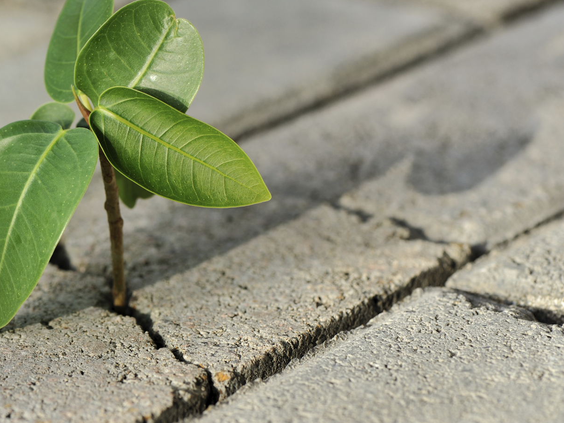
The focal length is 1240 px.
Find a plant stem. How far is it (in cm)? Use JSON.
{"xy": [112, 222], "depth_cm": 55.8}
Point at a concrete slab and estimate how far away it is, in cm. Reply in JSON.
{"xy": [288, 294], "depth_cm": 57.9}
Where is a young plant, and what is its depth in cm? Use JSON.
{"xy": [121, 133], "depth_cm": 51.5}
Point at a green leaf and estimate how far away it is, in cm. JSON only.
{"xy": [21, 209], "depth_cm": 51.2}
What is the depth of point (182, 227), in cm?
64.9
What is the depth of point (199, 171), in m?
0.512
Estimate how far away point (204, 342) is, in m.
0.548
